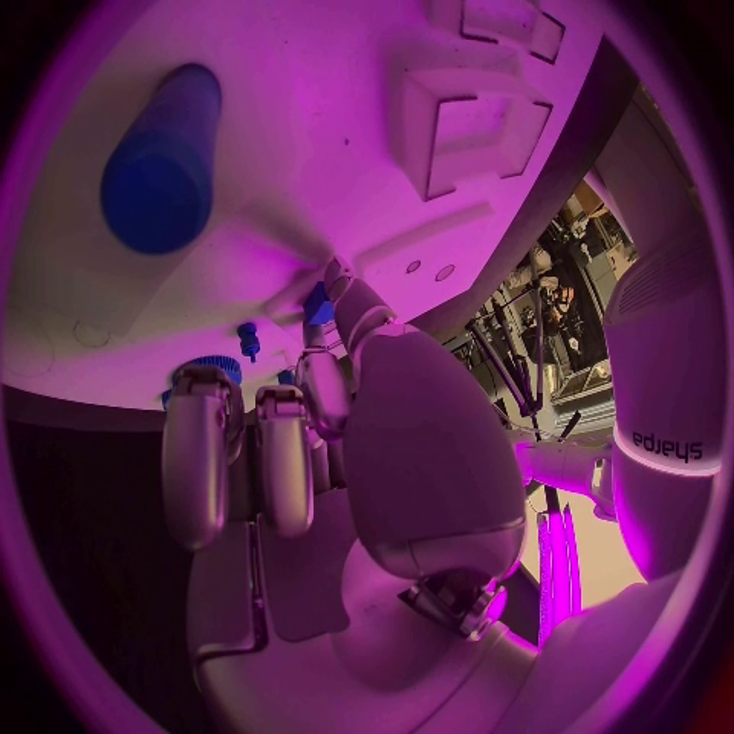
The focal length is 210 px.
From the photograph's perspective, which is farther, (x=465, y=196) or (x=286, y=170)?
(x=465, y=196)

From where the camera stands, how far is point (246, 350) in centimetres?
12.9

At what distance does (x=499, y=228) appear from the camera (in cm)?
15.9

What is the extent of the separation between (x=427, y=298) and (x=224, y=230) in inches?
8.41

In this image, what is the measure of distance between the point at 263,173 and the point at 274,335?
11.4cm

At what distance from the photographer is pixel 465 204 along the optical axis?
0.119 meters

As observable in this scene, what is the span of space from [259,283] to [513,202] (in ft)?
0.686

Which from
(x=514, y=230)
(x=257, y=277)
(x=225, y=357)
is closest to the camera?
(x=257, y=277)

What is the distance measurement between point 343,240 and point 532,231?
27.7 centimetres

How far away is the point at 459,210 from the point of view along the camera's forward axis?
12.4cm

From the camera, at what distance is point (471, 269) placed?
21.4 centimetres

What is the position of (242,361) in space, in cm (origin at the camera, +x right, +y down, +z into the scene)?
(-10.9, -0.4, 16.9)

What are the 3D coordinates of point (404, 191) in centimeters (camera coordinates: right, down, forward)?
(2.3, -7.8, 9.7)

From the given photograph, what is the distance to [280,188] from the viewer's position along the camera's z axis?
0.068 m

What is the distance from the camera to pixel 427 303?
24.8 cm

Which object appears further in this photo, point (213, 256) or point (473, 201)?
point (473, 201)

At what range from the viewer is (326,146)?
62mm

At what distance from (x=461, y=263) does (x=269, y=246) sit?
175 mm

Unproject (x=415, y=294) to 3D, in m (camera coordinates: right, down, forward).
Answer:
(0.054, -0.059, 0.200)

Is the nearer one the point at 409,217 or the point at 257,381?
the point at 409,217

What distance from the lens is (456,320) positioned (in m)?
0.456

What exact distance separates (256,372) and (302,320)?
9.4 centimetres

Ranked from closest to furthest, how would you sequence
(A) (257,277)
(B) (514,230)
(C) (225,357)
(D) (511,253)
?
(A) (257,277) < (C) (225,357) < (B) (514,230) < (D) (511,253)
